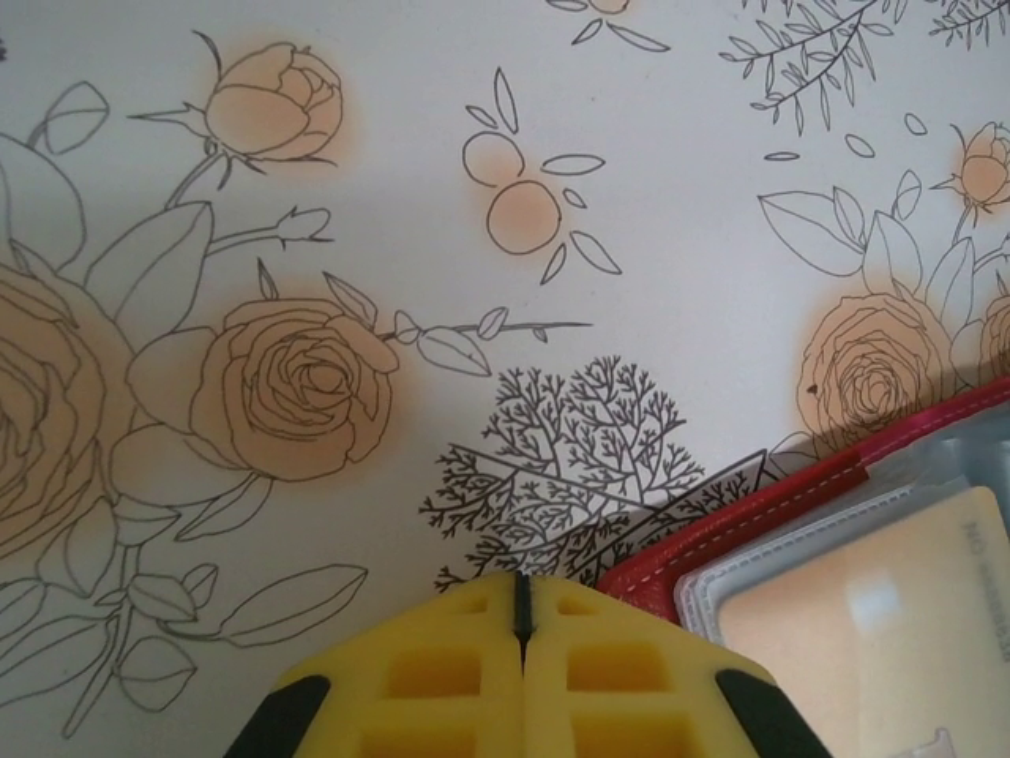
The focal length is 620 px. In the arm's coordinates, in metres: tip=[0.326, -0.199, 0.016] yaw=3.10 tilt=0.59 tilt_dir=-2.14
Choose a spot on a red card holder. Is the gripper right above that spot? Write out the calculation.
Red card holder: at (643, 580)
Spot straight below the gripper: (517, 600)
Offset right in the image: about 0.019 m
Offset up in the image: about 0.003 m
Image right, in the arm's axes = (cos(yaw), sin(yaw)) = (cos(3.10), sin(3.10)) = (-0.999, 0.042)
Image up, in the arm's axes = (-sin(yaw), cos(yaw)) = (-0.042, -0.999)
Move = offset right * image right + offset up * image up = 0.019 * (-0.999, 0.042) + 0.003 * (-0.042, -0.999) = (-0.019, -0.002) m
New position = tip + move = (0.326, -0.199) + (-0.019, -0.002) = (0.307, -0.201) m
Length of the move = sqrt((-0.019)^2 + (-0.002)^2) = 0.019 m
Lined up (within 0.02 m)? 0.019 < 0.02, so yes
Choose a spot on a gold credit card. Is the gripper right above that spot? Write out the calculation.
Gold credit card: at (881, 635)
Spot straight below the gripper: (517, 600)
Offset right in the image: about 0.057 m
Offset up in the image: about -0.008 m
Image right, in the arm's axes = (cos(yaw), sin(yaw)) = (cos(3.10), sin(3.10)) = (-0.999, 0.042)
Image up, in the arm's axes = (-sin(yaw), cos(yaw)) = (-0.042, -0.999)
Move = offset right * image right + offset up * image up = 0.057 * (-0.999, 0.042) + (-0.008) * (-0.042, -0.999) = (-0.057, 0.010) m
New position = tip + move = (0.326, -0.199) + (-0.057, 0.010) = (0.269, -0.189) m
Length of the move = sqrt((-0.057)^2 + 0.010^2) = 0.058 m
Lined up (within 0.02 m)? 0.058 >= 0.02, so no
